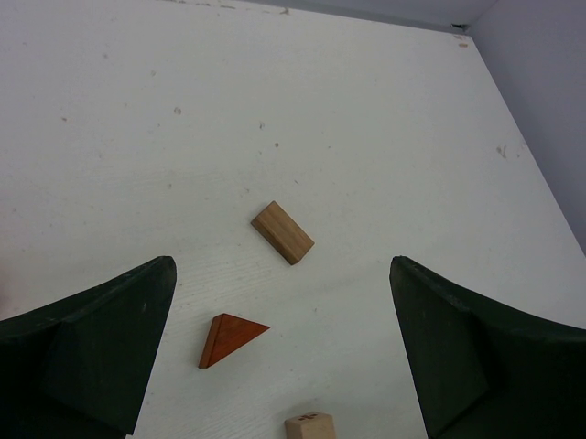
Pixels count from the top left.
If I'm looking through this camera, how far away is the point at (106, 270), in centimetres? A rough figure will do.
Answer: About 28 centimeters.
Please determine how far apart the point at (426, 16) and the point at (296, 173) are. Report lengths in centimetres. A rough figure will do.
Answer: About 51 centimeters.
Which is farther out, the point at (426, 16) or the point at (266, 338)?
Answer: The point at (426, 16).
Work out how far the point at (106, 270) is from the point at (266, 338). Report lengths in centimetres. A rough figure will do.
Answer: About 15 centimeters.
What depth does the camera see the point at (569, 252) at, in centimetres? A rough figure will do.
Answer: About 61 centimeters.
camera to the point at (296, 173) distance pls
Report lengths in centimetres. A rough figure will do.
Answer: About 40 centimeters.
